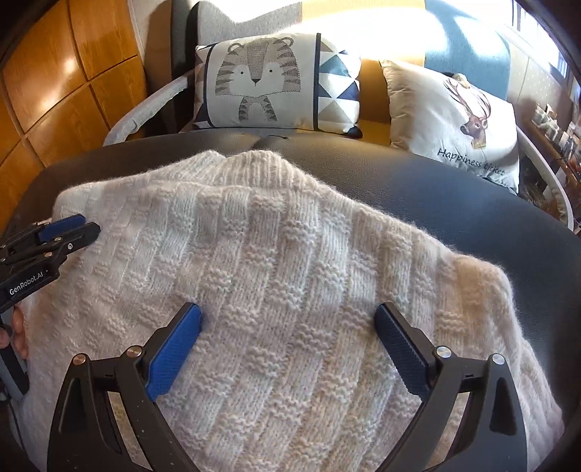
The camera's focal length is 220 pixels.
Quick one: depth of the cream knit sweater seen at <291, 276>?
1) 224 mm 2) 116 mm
2)
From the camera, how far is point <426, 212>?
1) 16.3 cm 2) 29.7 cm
1)
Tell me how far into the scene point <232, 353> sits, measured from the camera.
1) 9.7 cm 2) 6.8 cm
1)
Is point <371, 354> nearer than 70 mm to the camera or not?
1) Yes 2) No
2)
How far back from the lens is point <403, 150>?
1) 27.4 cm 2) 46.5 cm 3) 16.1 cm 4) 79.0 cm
2)
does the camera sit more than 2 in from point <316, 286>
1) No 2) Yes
2)
